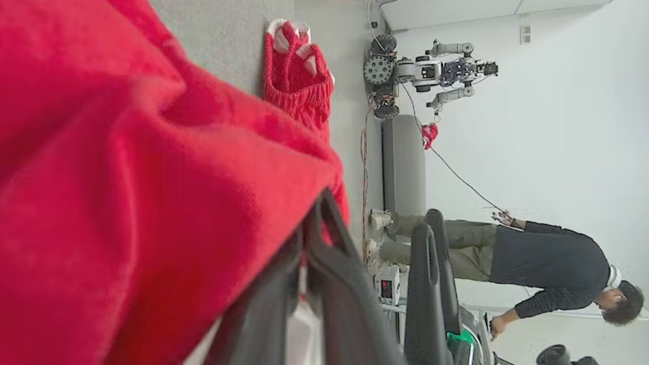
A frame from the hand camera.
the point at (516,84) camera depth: 322.7 cm.
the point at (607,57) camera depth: 308.7 cm.
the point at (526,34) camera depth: 319.3 cm.
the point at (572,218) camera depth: 320.2 cm.
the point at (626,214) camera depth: 313.3 cm.
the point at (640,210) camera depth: 311.2 cm.
